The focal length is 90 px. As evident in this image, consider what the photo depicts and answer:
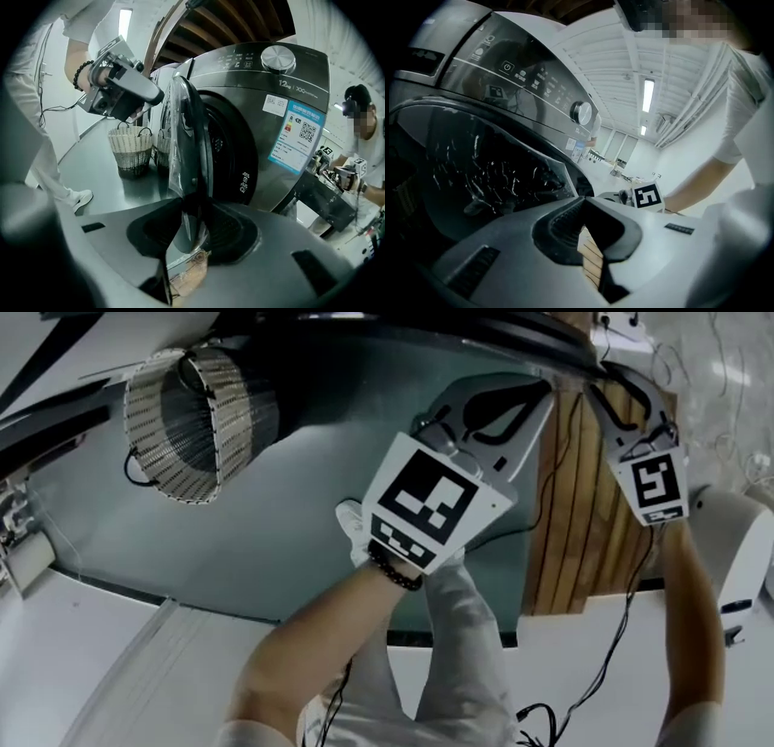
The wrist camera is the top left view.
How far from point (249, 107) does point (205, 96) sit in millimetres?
135

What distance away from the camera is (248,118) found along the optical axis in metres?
0.16

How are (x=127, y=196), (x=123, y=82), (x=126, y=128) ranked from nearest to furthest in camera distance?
(x=123, y=82)
(x=127, y=196)
(x=126, y=128)

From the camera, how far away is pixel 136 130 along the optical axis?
35.53 inches

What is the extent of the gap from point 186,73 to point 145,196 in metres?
0.81

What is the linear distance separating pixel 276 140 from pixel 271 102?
0.07 metres

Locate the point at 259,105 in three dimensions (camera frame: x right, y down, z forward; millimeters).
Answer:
(122, -89, 135)

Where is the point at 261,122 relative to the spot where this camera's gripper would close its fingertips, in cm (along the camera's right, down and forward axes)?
(12.9, -10.9, 3.3)

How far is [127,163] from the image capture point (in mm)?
669

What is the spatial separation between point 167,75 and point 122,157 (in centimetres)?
78.0

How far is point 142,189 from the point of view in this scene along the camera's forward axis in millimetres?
676

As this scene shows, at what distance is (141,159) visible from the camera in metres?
0.73

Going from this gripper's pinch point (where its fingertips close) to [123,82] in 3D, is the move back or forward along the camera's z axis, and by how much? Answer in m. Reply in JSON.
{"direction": "back", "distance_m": 0.019}

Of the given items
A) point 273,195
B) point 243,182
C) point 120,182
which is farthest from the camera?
point 120,182

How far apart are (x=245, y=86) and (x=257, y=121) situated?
8.0 centimetres

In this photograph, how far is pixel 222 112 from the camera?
20.5 cm

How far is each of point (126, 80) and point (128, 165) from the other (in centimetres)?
78.2

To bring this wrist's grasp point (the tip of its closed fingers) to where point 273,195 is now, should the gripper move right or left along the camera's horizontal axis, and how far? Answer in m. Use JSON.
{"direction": "right", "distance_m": 0.163}

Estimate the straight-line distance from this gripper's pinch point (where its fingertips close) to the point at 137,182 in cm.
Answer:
81.4

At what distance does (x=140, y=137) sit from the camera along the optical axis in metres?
0.63

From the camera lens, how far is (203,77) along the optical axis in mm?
225

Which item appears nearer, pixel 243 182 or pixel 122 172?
pixel 243 182

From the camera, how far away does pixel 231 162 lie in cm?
20.9

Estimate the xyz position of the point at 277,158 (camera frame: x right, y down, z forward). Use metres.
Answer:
(0.145, 0.009, 0.126)

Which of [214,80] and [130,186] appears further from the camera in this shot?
[130,186]

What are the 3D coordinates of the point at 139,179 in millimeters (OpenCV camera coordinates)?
(-508, 244, 760)
